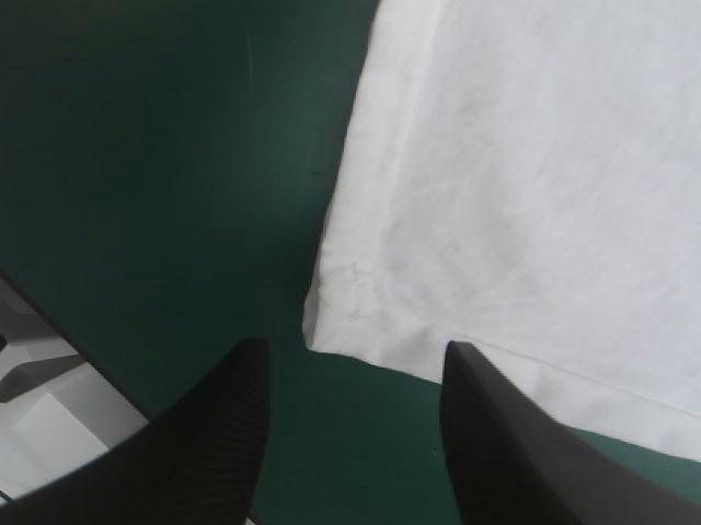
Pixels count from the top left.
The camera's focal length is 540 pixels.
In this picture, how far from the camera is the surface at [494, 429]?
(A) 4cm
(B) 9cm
B
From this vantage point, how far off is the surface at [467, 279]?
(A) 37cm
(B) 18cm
B
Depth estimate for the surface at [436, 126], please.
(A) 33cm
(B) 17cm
B
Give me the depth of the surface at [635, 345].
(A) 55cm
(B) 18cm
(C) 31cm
B
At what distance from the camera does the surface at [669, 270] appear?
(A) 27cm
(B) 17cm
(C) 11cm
B
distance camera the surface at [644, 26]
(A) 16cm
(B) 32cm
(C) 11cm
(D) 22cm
A
